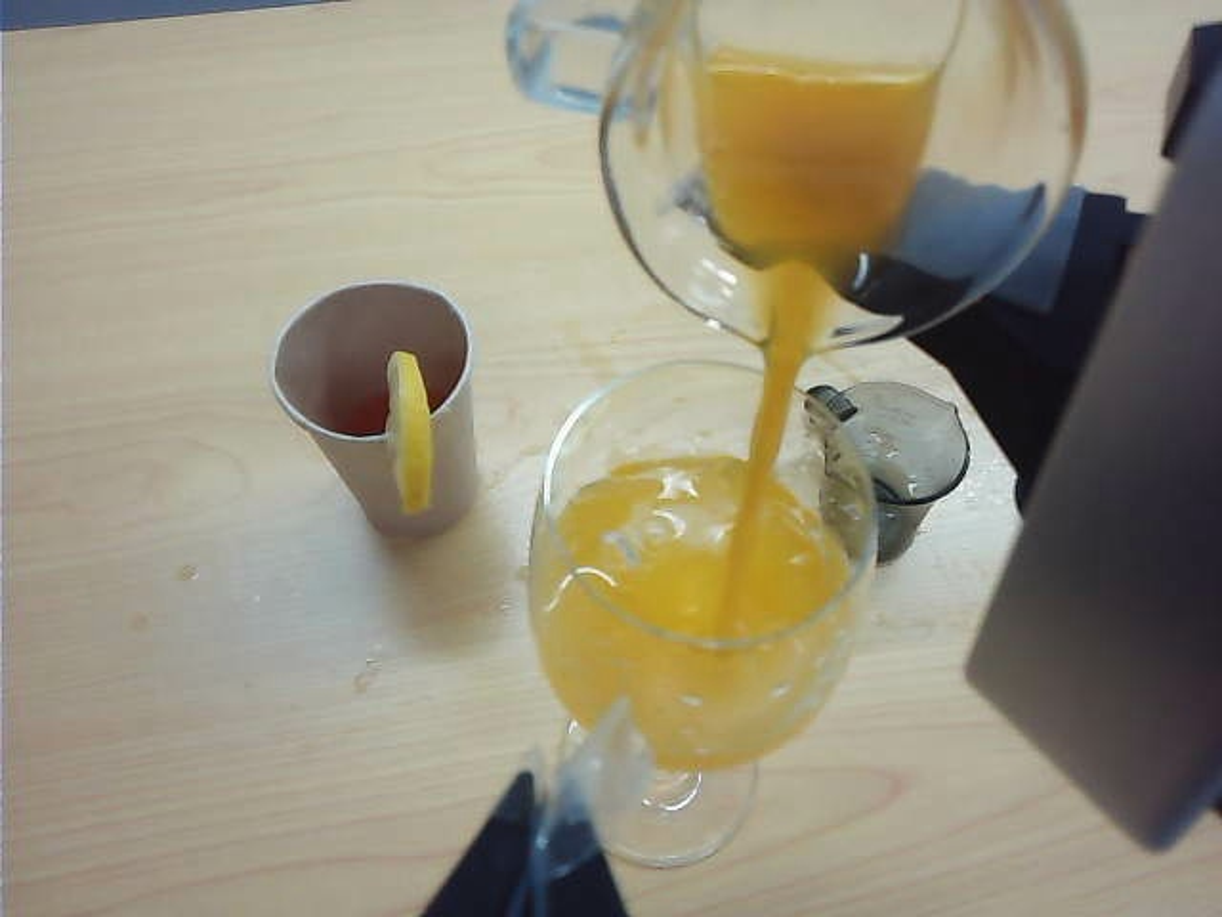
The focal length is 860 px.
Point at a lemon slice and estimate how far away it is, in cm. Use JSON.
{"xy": [411, 430], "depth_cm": 27.0}
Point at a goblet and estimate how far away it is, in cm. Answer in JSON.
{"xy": [697, 575], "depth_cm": 19.3}
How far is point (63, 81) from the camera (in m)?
0.55
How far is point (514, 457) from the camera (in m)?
0.40
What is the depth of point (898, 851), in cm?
31.6
